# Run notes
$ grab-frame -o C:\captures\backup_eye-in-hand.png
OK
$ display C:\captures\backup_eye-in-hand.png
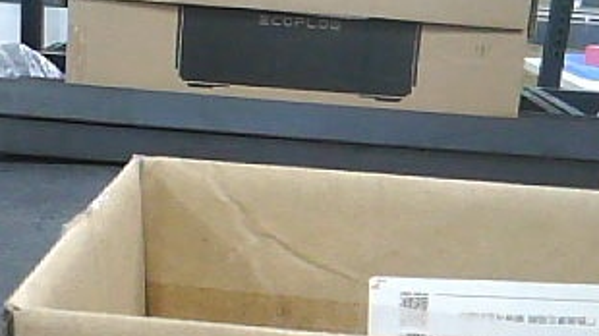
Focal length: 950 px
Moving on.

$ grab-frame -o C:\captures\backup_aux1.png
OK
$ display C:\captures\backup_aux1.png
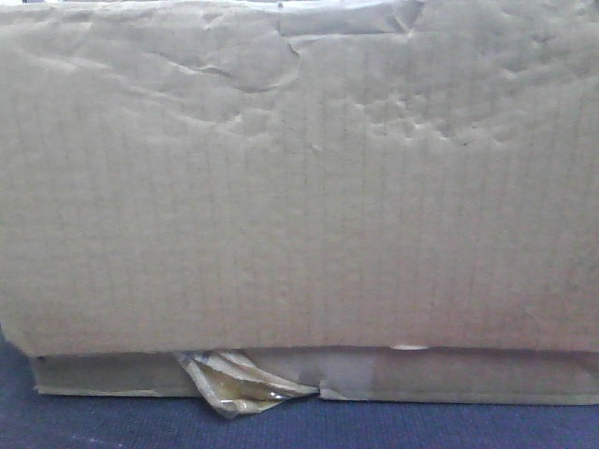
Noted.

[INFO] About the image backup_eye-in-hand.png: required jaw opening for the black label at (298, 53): 7 cm
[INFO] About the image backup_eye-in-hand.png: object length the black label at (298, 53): 24 cm
